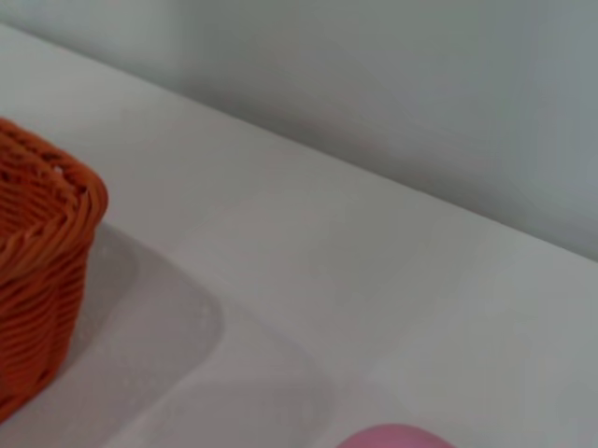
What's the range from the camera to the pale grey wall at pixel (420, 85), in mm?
349
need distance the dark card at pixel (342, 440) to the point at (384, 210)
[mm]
Not found
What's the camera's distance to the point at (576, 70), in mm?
292
